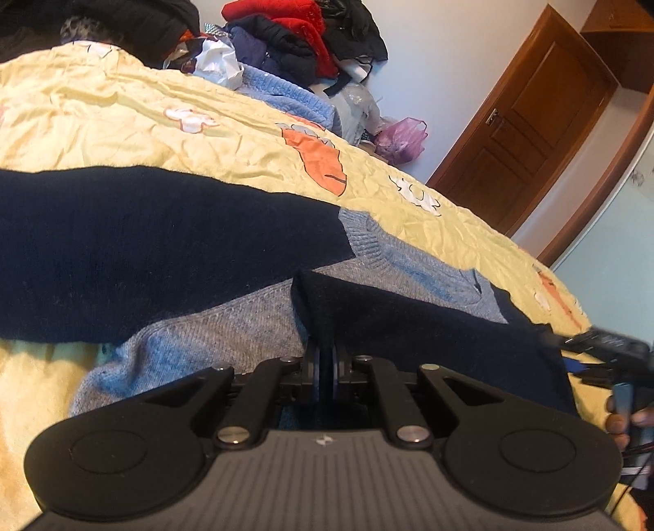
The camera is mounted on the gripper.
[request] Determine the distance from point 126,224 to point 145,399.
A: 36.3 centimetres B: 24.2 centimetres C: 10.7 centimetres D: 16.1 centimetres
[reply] C
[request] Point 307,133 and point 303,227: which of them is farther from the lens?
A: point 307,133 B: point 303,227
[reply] A
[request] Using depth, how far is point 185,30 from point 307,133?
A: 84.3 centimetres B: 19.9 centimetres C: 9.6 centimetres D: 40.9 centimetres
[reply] D
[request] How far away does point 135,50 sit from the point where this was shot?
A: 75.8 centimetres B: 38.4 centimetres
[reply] B
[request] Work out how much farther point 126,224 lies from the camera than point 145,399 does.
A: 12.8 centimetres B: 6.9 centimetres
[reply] B
